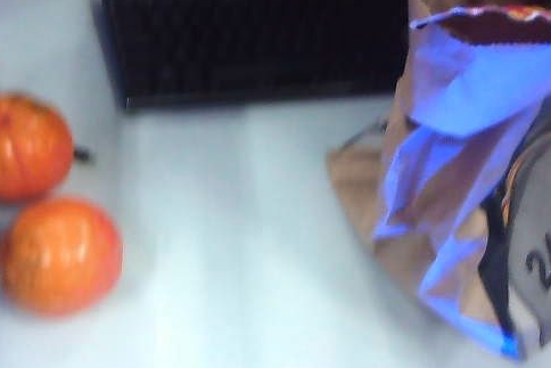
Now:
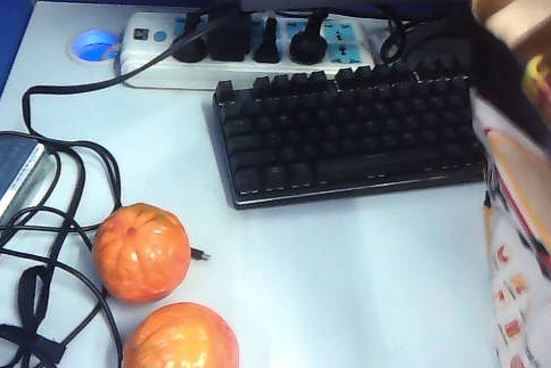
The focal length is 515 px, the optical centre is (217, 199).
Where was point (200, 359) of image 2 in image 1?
[80, 251]
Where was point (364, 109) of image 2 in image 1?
[258, 15]
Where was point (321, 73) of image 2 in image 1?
out of view
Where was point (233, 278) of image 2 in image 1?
[120, 180]
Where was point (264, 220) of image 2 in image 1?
[154, 123]
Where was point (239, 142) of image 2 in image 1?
[129, 41]
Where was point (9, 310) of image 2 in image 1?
out of view
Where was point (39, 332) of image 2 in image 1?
out of view
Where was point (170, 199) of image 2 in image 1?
[52, 97]
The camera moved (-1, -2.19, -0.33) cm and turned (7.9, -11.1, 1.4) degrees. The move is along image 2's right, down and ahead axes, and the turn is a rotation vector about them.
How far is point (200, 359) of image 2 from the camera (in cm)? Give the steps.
Same point in image 1: (80, 251)
Lens distortion: small
Corrected for the turn = (80, 251) rotated by (-7.9, 11.1, -1.4) degrees = (183, 324)
Shift in y = 324 - 359 = -35 px
Pixels from centre = 324 - 199 = 125 px
Depth = (focal length * move down - pixels from centre * move ahead) / shift = (515 * (-2.19) - 125 * (-0.33)) / (-35) = (-1127.85 - (-41.25)) / (-35) = -1086.6 / (-35) = 31.0 cm
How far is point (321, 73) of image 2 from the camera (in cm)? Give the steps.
Same point in image 1: out of view, so can't triangulate
Depth: about 52.7 cm
